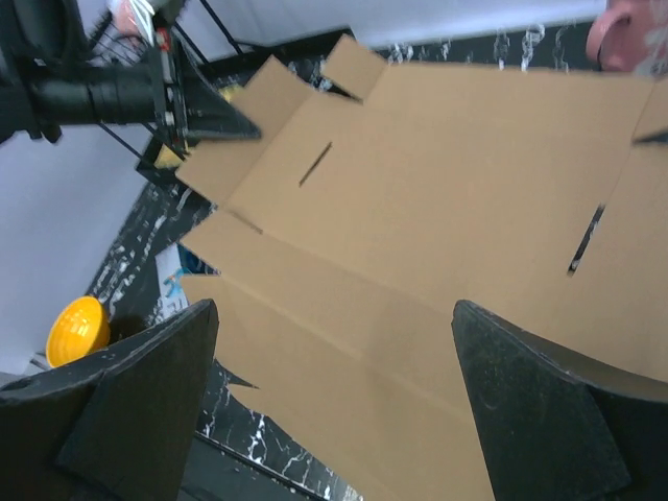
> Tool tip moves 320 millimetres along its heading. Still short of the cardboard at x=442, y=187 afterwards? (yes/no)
No.
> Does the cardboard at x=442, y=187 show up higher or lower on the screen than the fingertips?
Higher.
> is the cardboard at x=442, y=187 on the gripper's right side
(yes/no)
Yes.
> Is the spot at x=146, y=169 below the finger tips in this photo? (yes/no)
No.
